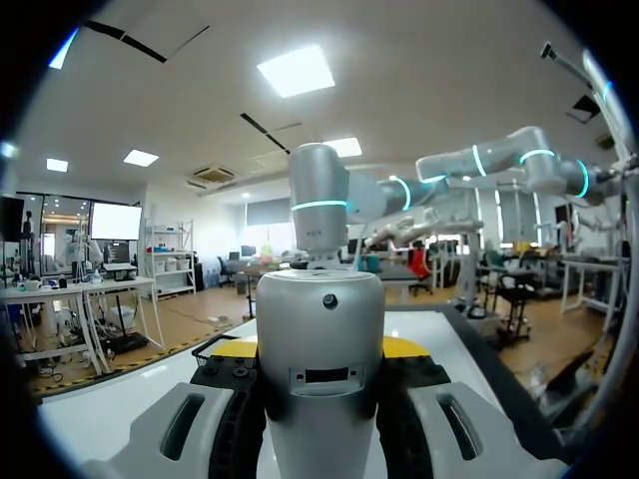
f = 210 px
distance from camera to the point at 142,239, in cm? 334.9 cm, roughly.
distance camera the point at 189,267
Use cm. Its depth is about 428.4 cm.
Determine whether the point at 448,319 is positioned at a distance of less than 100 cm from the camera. Yes.
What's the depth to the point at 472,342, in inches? About 14.3 in from the camera.
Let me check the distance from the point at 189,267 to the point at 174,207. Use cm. It's about 152.8 cm.
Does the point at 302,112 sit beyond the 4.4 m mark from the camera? No.
